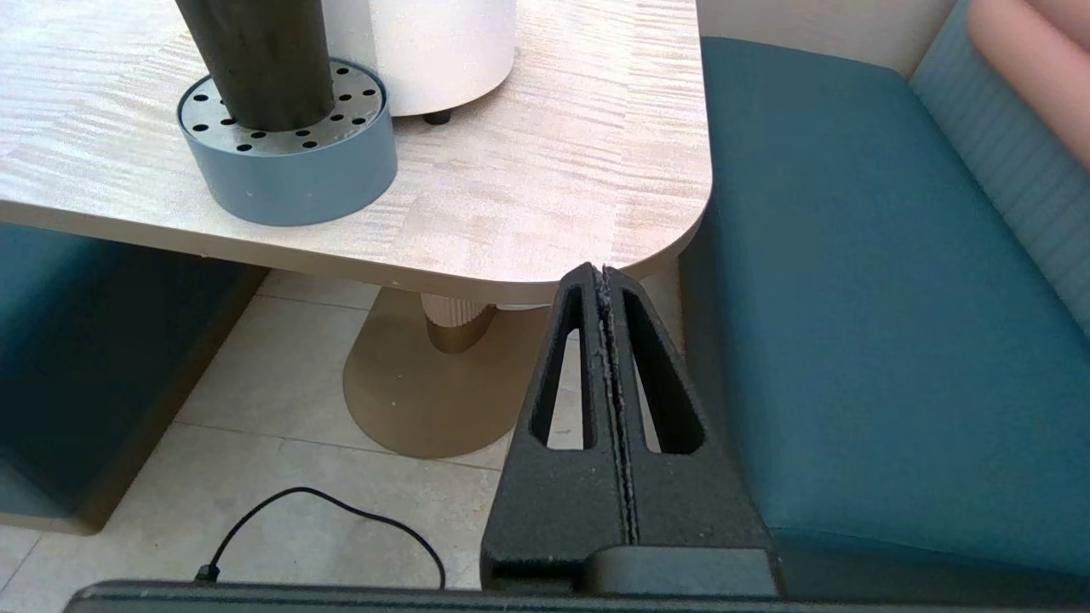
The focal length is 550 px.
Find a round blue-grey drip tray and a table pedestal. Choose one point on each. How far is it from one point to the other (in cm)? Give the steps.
Round blue-grey drip tray: pixel (296, 177), depth ≈ 30.6 cm
Table pedestal: pixel (433, 398), depth ≈ 109.7 cm
Difference across the image ≈ 27.0 cm
Depth difference = 109.7 - 30.6 = 79.1 cm
Total distance = sqrt(difference across the image^2 + depth difference^2) = sqrt(27.0^2 + 79.1^2) = 83.6 cm
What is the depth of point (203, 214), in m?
0.331
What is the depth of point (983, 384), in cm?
68.3
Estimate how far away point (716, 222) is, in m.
0.882
